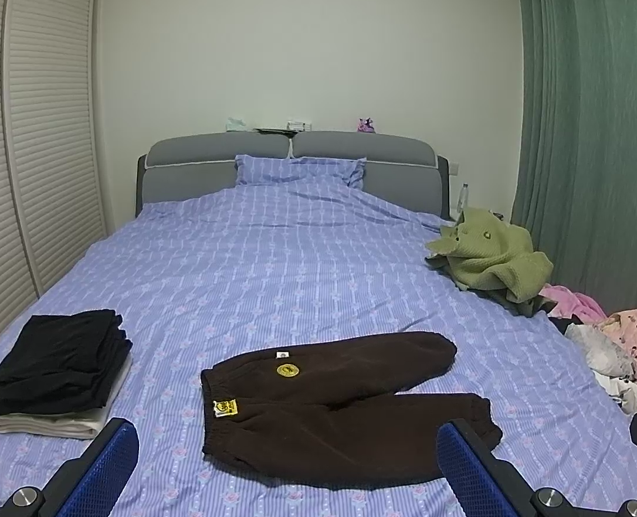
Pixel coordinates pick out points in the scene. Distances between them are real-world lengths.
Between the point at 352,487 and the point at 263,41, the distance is 2.389 meters.
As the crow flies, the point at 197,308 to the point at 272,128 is 1.627 meters.
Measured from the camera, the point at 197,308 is 0.898 meters away.
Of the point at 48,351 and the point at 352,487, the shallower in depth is the point at 352,487.
